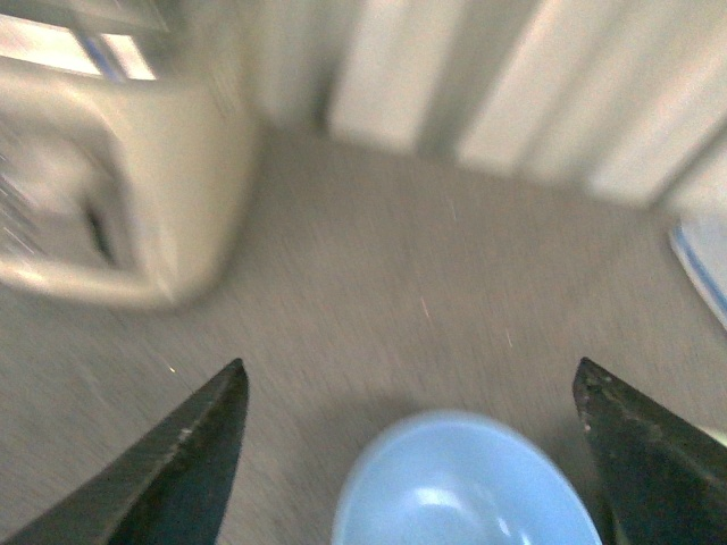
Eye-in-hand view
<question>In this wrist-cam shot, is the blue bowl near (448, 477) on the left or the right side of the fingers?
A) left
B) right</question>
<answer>B)</answer>
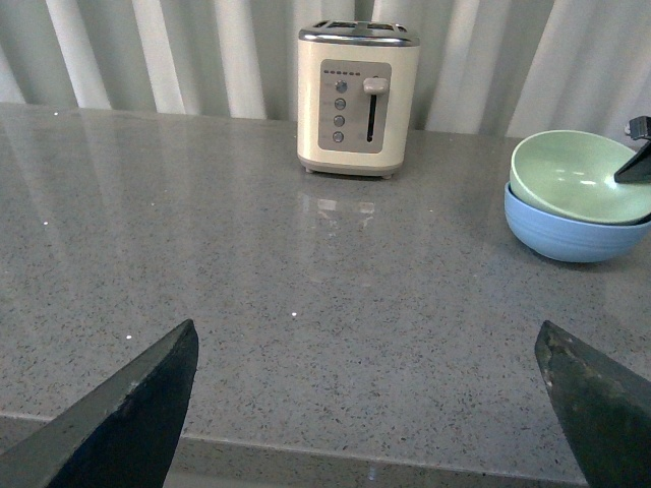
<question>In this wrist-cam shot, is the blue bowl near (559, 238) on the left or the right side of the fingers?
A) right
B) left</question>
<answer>A)</answer>
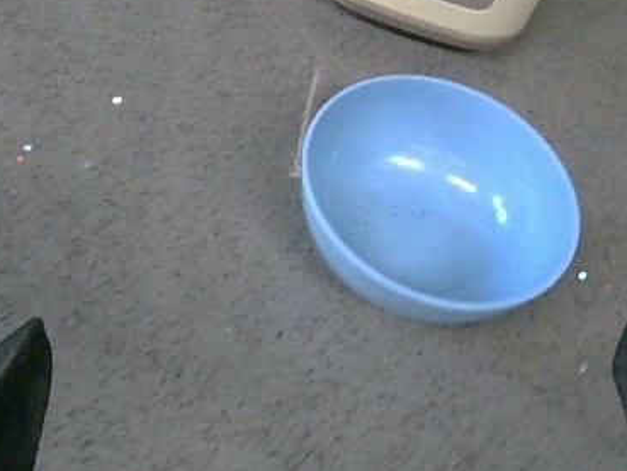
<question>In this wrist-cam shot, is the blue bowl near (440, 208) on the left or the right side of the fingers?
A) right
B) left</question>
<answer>A)</answer>
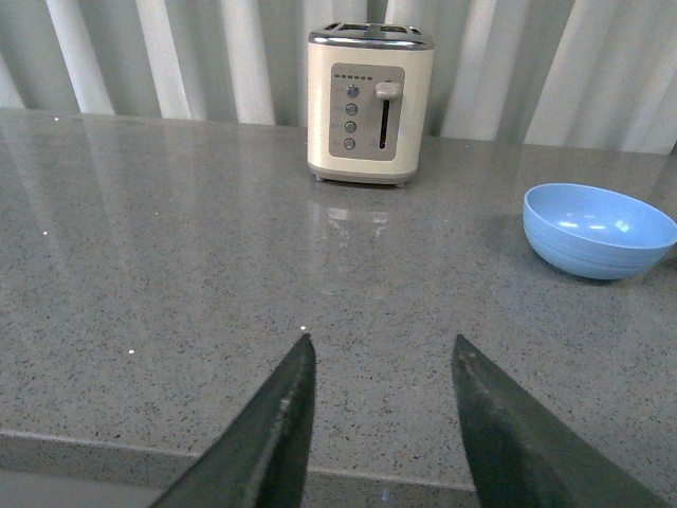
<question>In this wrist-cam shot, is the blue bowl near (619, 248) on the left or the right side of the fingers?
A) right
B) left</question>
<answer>A)</answer>
